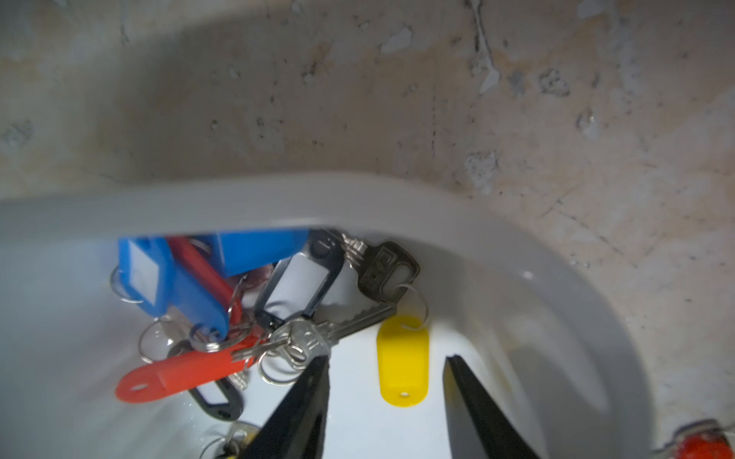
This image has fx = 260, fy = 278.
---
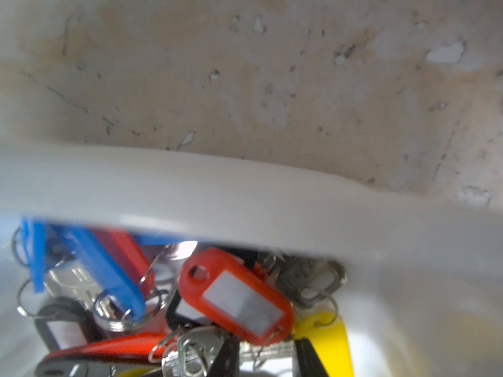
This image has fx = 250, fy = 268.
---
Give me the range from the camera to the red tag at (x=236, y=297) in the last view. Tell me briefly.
About 89 mm.
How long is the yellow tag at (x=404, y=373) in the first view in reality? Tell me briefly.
Best guess, 40 mm.
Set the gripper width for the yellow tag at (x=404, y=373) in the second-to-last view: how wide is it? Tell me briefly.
Just about 22 mm.
